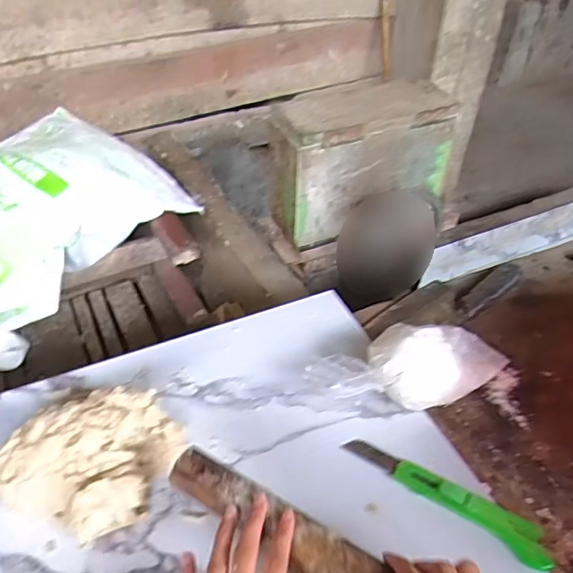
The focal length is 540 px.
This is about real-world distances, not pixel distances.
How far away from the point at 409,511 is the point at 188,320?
0.719 m

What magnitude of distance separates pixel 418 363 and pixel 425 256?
1.655 feet

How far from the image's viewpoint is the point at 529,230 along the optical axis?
6.655 ft

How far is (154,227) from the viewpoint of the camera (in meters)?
1.067

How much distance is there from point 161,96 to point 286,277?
0.822 meters

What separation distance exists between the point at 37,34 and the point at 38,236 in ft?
2.245

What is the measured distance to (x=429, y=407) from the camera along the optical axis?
1.860 ft

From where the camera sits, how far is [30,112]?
140.8 cm

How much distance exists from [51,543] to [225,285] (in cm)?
83.8

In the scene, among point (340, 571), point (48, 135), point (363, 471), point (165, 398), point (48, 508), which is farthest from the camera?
point (48, 135)

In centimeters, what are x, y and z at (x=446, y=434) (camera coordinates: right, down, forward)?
(16.3, 15.0, 55.3)

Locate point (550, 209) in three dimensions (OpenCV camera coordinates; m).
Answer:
(1.001, -0.293, 2.061)

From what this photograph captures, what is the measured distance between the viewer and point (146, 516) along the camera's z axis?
1.594 feet

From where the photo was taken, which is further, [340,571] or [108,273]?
[108,273]

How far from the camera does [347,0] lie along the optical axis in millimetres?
1697

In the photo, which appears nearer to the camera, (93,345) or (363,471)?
(363,471)

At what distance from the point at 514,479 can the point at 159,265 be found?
942 millimetres

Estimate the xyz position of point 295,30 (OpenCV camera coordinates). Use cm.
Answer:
(2.8, -78.3, 165.8)

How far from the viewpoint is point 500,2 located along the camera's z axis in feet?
5.496

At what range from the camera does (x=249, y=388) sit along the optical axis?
0.587 m

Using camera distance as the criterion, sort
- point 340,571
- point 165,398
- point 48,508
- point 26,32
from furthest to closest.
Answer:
point 26,32 > point 165,398 > point 48,508 > point 340,571

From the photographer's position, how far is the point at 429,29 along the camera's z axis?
5.558 feet

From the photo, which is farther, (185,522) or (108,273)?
(108,273)
